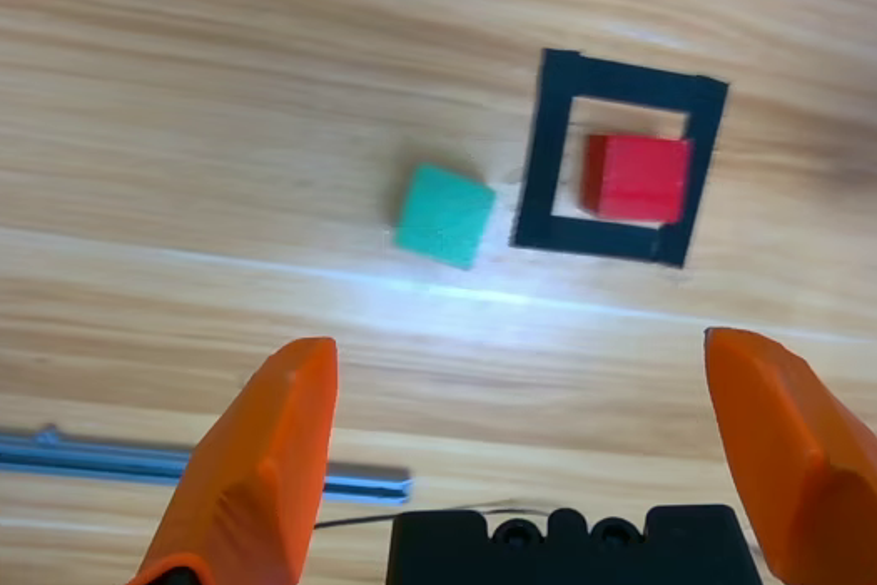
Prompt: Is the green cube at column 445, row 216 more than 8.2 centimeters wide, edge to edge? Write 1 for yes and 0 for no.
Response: 0

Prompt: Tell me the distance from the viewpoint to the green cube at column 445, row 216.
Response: In this image, the depth of the green cube at column 445, row 216 is roughly 31.2 centimeters.

